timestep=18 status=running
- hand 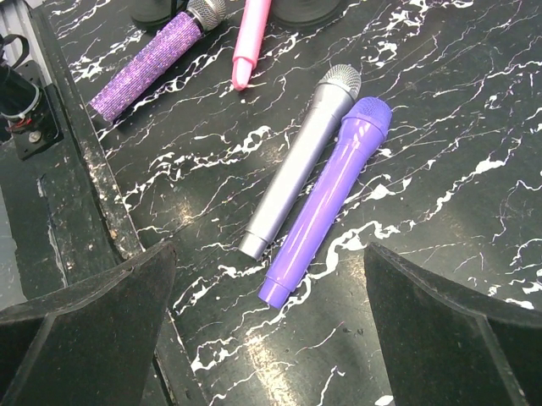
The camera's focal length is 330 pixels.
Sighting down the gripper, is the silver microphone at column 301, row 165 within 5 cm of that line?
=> Nope
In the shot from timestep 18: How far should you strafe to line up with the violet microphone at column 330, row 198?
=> Right: 5.8 cm
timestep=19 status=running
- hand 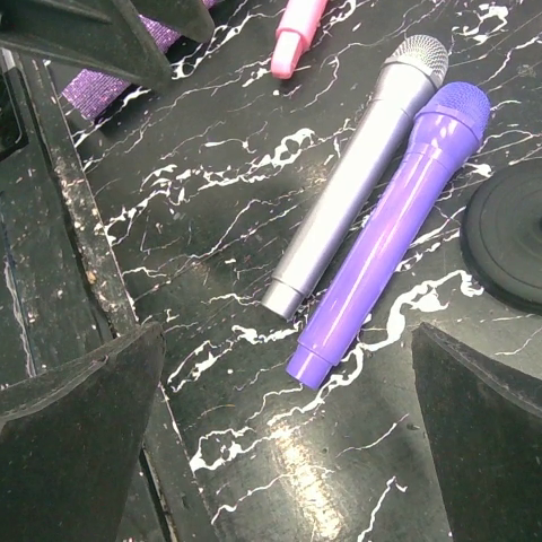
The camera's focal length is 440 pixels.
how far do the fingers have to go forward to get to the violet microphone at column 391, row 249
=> Around 11.9 cm
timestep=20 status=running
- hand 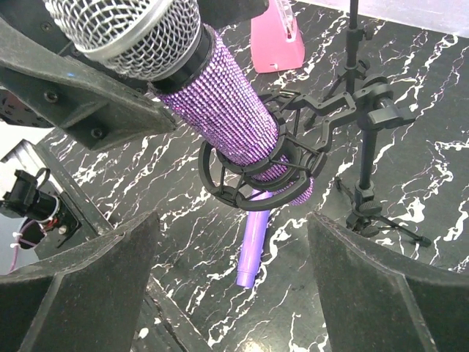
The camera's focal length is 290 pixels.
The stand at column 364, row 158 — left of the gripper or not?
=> Nope
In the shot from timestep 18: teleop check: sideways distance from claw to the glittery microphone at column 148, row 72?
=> Left: 16.8 cm
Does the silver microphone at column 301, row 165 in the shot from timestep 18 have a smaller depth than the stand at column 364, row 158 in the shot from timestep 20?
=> Nope
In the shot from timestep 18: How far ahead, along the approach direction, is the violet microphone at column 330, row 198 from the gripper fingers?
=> Around 13.2 cm
